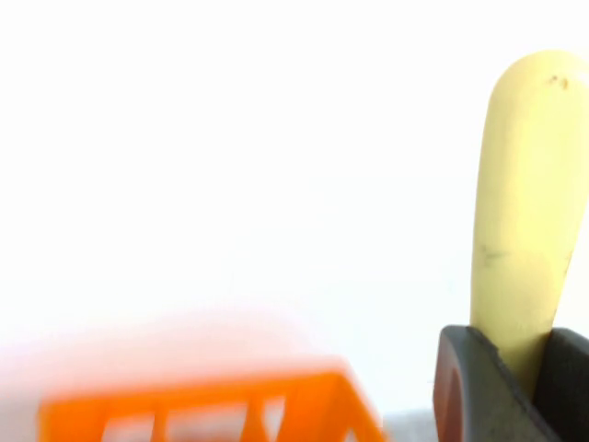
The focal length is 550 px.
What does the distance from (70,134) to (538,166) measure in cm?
24.9

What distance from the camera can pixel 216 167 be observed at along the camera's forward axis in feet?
1.090

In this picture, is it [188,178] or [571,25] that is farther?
[571,25]

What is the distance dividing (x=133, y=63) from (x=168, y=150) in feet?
0.169

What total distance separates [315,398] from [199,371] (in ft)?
0.290

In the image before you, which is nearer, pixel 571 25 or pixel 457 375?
pixel 457 375

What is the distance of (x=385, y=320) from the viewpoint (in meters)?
0.481

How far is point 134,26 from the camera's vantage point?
27.4cm

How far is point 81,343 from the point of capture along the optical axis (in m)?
0.358

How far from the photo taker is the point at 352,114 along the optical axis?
1.159ft

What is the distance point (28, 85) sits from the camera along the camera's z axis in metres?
0.270

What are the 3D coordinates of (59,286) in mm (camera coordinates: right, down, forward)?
(-137, 34, 330)

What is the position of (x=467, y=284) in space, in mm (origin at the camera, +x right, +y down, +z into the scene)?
(159, 50, 503)

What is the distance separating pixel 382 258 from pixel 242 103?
0.180 meters

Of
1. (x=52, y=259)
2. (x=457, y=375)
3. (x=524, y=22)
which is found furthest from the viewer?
(x=524, y=22)

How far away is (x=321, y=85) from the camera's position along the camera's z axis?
334mm

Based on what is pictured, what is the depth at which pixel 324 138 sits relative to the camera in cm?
35.4

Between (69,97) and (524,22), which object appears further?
(524,22)

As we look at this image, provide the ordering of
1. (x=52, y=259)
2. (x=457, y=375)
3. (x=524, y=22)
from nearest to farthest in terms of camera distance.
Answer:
(x=457, y=375) → (x=52, y=259) → (x=524, y=22)

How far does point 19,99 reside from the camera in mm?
270

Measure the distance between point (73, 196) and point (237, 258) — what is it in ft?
0.377

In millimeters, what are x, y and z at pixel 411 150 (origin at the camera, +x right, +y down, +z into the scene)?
(84, -55, 388)

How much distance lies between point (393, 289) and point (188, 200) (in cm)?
20.7
